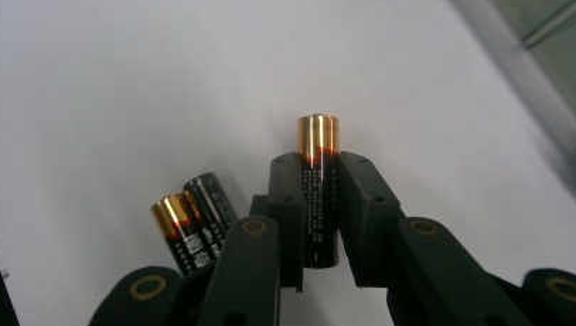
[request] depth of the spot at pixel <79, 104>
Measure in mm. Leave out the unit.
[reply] 140
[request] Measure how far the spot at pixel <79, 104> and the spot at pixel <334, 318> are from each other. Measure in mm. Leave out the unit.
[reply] 144
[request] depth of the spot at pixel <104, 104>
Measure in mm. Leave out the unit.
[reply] 139
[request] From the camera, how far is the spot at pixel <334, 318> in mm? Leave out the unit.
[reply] 119
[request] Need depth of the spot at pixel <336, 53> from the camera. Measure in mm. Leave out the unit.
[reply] 135
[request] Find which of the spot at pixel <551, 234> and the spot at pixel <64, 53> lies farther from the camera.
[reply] spot at pixel <64, 53>
